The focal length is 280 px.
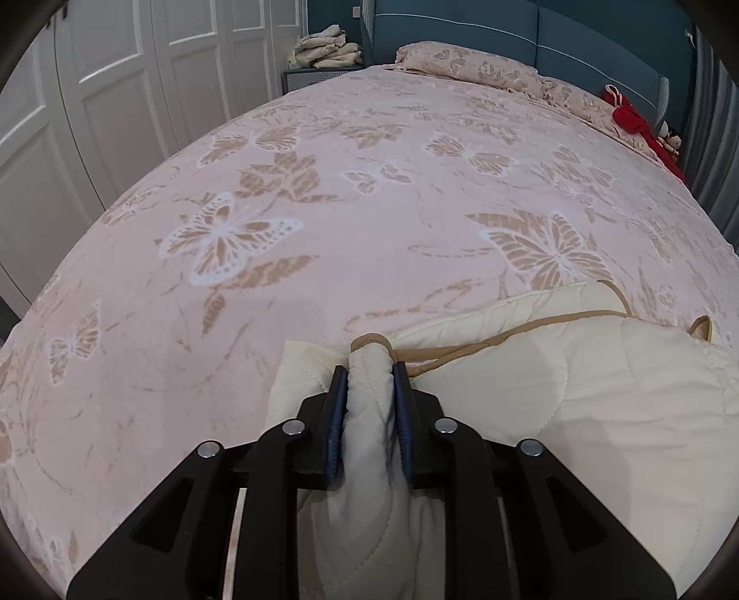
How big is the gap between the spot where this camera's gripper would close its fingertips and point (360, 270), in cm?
7.1

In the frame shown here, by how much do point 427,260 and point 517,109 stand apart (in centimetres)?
75.4

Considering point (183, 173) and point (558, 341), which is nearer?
point (558, 341)

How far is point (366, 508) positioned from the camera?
0.073 m

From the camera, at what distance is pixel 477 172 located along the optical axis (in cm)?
28.0

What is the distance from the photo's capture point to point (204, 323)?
146 millimetres

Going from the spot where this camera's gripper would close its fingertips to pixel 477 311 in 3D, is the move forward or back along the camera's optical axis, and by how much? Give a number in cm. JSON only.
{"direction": "forward", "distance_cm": 2.2}

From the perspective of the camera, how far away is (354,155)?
285 millimetres

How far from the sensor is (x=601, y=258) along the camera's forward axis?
0.671 ft

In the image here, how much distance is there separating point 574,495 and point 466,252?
173 millimetres

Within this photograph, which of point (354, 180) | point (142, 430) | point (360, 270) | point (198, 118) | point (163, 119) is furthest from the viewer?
point (198, 118)

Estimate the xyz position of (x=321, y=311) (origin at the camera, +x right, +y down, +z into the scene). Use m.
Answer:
(-0.027, 0.007, 0.156)

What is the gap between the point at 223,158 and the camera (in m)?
0.287

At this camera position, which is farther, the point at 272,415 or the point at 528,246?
the point at 528,246

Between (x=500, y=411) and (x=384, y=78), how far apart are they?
1010 millimetres

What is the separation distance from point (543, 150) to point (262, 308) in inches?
19.75

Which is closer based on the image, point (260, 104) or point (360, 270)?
point (360, 270)

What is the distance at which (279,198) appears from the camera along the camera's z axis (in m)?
0.226

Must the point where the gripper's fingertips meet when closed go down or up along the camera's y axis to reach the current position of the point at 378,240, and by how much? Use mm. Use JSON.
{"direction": "up", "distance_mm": 76}

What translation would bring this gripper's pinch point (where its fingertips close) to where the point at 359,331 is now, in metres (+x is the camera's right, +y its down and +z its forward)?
(-0.005, -0.018, 0.019)

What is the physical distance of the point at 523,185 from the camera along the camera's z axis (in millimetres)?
273

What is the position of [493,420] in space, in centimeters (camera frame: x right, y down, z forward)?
(4.9, 4.7, 9.8)

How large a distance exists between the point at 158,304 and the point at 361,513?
171 mm

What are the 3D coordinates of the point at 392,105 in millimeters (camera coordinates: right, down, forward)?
(44, -382, 463)

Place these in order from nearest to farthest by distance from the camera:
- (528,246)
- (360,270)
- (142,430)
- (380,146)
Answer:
1. (142,430)
2. (360,270)
3. (528,246)
4. (380,146)

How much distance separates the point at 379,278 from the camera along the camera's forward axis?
0.173m

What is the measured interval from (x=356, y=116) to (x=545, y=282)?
383mm
